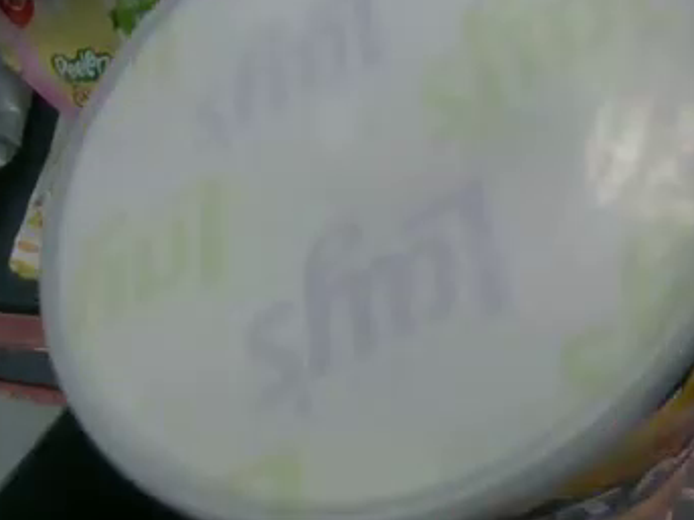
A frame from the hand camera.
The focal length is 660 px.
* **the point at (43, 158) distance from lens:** 57.8 centimetres
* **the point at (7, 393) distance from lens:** 113.3 centimetres
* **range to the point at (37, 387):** 109.2 centimetres
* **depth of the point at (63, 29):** 33.0 centimetres
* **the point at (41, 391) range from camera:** 109.4 centimetres
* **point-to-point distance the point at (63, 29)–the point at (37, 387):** 88.9 centimetres
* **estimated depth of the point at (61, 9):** 32.4 centimetres
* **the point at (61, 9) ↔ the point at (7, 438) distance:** 100.4 centimetres
